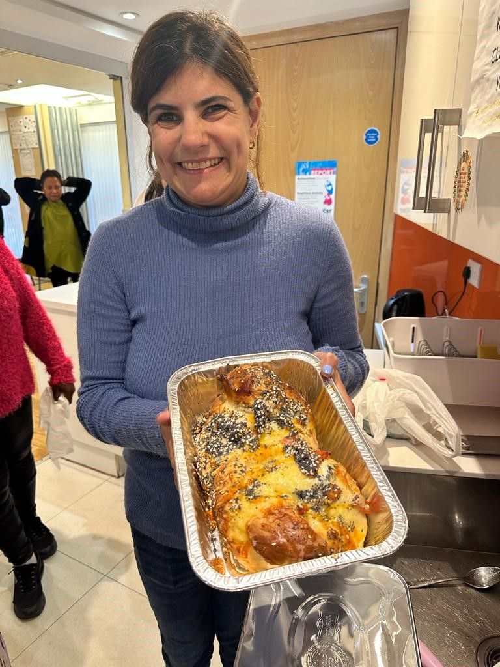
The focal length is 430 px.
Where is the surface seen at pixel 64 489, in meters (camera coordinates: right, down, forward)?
(-0.97, 0.81, 2.27)

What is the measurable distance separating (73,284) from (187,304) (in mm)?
1783

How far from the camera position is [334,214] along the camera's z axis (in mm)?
2426

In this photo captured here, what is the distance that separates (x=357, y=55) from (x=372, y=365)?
1.57 metres

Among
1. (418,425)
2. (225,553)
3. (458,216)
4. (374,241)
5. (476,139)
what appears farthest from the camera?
(374,241)

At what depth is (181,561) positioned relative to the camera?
91 centimetres

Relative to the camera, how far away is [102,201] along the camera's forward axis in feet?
15.2

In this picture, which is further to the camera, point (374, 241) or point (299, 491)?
point (374, 241)

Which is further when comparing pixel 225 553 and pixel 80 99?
pixel 80 99

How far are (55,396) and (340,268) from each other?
50.0 inches

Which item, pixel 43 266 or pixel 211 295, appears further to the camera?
pixel 43 266

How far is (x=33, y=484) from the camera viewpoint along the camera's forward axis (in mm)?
1782

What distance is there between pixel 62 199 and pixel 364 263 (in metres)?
2.49

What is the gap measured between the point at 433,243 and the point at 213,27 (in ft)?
5.63

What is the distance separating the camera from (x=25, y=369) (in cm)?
151

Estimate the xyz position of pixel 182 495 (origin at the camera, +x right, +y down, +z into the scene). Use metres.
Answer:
(-0.09, 0.21, 0.57)

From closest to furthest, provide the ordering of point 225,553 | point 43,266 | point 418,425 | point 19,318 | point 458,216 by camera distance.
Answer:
1. point 225,553
2. point 458,216
3. point 418,425
4. point 19,318
5. point 43,266

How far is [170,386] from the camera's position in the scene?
706 millimetres

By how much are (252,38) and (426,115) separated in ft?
5.20

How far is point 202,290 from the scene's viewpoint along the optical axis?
0.82 m

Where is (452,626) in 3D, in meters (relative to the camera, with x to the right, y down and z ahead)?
(0.40, 0.58, 0.86)

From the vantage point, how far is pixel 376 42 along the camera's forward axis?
211 centimetres

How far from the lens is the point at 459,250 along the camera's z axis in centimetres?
197
